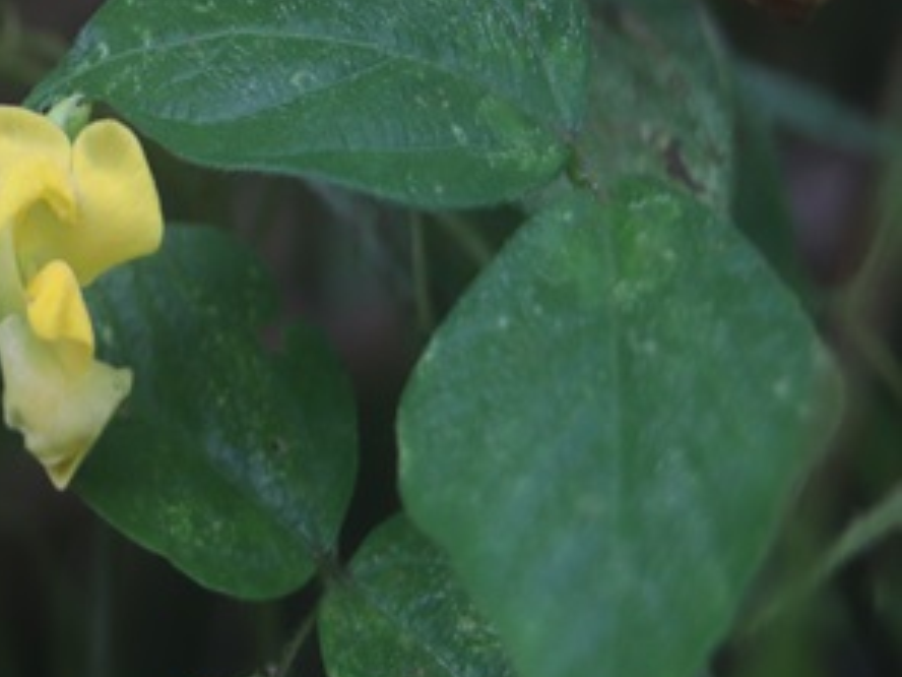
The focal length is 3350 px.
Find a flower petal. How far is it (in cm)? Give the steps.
Location: (56, 397)
Edge pixels: (7, 318), (86, 452)
Apparent size = √((86 - 7)² + (452 - 318)²) = 156 px
True size ≈ 1.2 cm
Distance from the camera = focal length × true size / apparent size = 3350 × 1.2 / 156 = 25.8 cm
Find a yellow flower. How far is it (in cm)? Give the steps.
Location: (44, 257)
Edge pixels: (22, 108), (71, 477)
Apparent size = √((71 - 22)² + (477 - 108)²) = 372 px
True size ≈ 2.9 cm
Distance from the camera = focal length × true size / apparent size = 3350 × 2.9 / 372 = 26.1 cm
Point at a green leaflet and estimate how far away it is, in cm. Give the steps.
Location: (355, 38)
Edge pixels: (74, 44), (586, 32)
Apparent size = √((586 - 74)² + (44 - 32)²) = 512 px
True size ≈ 4.0 cm
Distance from the camera = focal length × true size / apparent size = 3350 × 4.0 / 512 = 26.2 cm
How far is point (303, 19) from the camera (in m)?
0.265
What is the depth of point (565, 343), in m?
0.240
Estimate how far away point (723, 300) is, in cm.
24.1
